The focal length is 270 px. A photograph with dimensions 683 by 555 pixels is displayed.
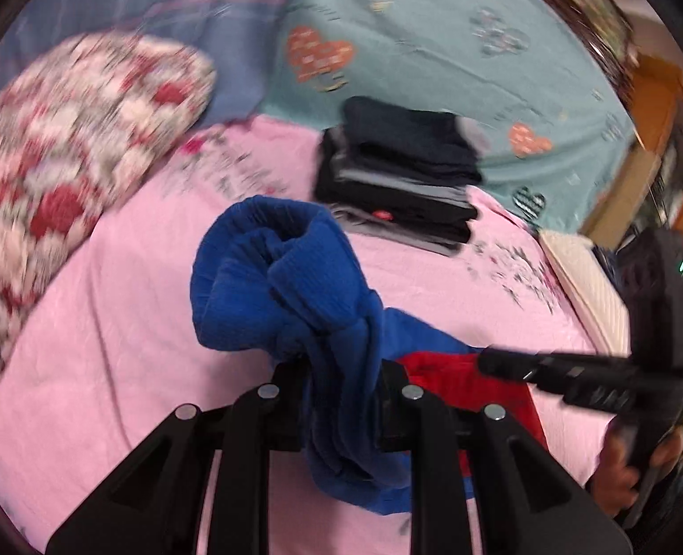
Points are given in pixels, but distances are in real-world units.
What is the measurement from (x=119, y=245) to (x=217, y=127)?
1.123ft

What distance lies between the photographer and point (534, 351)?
13.98 inches

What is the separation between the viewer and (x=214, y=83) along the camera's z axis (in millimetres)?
405

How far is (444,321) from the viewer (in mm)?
338

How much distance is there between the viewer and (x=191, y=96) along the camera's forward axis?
1.144 ft

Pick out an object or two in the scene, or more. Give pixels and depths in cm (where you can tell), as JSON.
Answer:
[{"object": "pink bed", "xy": [116, 344], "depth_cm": 17.7}, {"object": "floral pillow", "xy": [72, 157]}, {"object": "pants", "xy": [338, 326], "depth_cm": 9.2}]

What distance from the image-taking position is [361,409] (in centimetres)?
8.9

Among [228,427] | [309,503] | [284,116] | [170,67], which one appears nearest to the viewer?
[228,427]

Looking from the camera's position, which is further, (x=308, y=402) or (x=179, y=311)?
(x=179, y=311)

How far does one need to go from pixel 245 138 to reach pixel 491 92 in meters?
0.58

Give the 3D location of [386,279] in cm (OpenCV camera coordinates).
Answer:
(6.0, 0.2, 35.7)

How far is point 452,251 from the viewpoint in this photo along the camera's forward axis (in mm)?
443

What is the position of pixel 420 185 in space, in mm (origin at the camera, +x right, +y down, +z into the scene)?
(111, -128, 356)

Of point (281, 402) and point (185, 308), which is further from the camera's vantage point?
point (185, 308)

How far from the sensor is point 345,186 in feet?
1.11

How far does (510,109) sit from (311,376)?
0.76 meters

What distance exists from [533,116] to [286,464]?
86.2cm

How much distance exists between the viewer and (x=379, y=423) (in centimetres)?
7.2
